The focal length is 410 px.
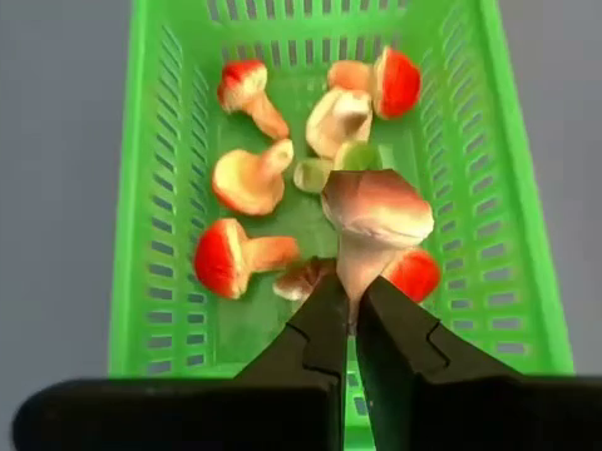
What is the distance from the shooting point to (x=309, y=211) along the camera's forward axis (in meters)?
0.163

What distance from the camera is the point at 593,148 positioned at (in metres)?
0.172

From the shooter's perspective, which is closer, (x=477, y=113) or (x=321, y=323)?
(x=321, y=323)

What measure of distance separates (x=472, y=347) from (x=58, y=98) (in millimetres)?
201

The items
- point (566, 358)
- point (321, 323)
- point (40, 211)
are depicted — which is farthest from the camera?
point (40, 211)

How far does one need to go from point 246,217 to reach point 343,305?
0.281ft

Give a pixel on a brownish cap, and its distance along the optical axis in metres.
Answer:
(374, 223), 0.081 metres

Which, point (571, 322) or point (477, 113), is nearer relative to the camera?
point (477, 113)

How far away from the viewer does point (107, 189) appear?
0.174 metres

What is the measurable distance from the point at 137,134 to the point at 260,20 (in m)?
0.072

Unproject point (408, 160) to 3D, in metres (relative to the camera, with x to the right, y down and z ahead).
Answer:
(0.044, -0.027, 0.168)

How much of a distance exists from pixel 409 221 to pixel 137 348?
7.7 cm

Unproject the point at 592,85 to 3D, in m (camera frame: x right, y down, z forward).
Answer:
(0.130, -0.062, 0.179)

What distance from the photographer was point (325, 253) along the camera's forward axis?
15.9 centimetres

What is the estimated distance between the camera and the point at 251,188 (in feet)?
0.495

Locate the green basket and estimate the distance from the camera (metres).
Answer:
[146, 202], 0.118 metres

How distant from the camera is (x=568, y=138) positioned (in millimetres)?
173

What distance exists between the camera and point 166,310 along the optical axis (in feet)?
0.402

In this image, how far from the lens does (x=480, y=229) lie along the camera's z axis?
0.412ft
